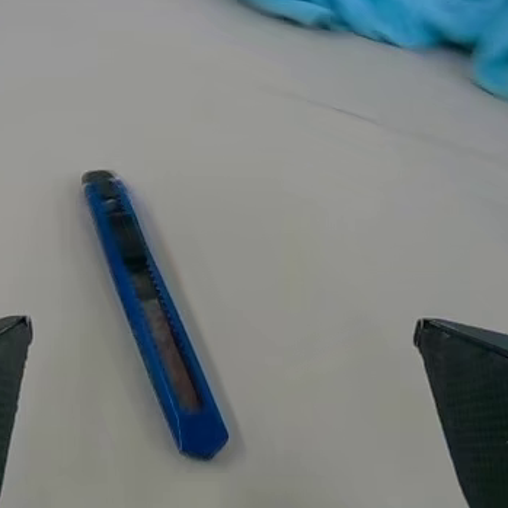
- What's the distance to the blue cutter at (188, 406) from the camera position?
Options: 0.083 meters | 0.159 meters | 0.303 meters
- 0.159 meters
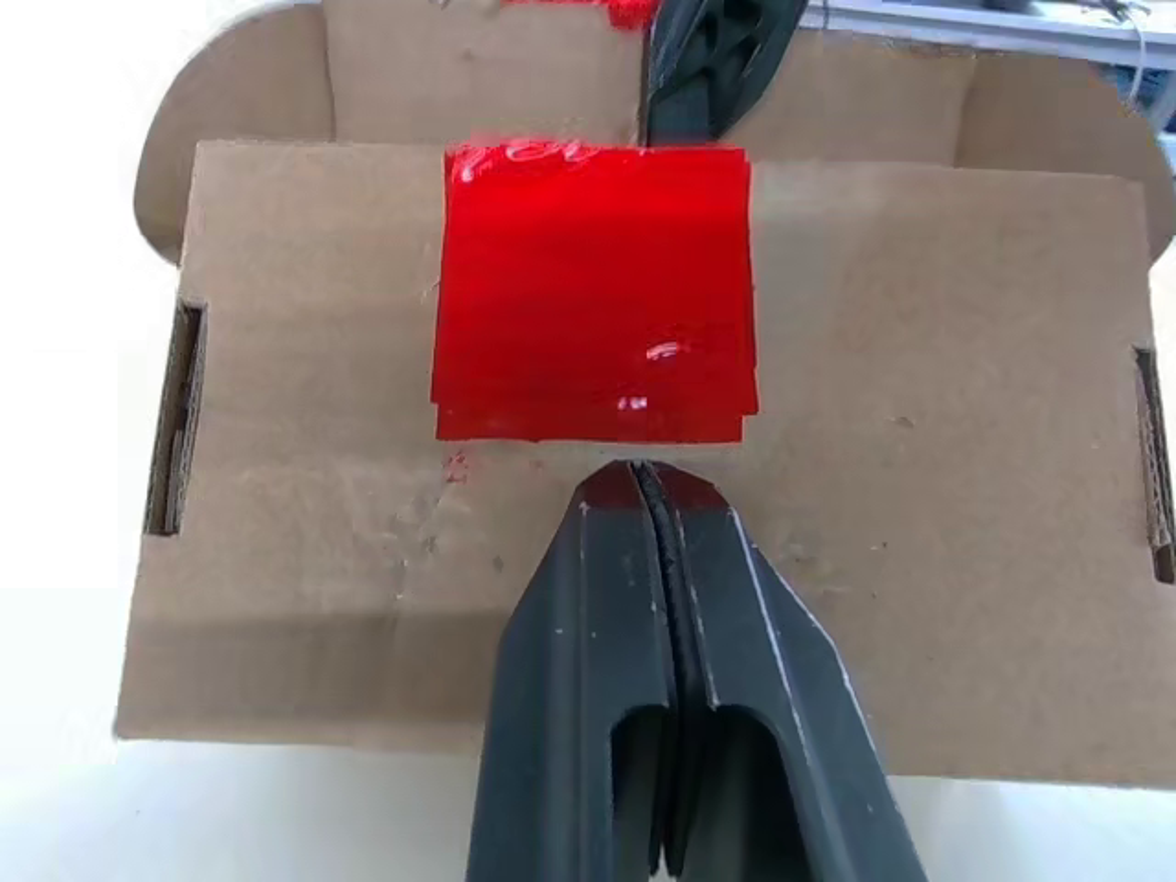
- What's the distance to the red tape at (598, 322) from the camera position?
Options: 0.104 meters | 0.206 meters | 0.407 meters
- 0.104 meters
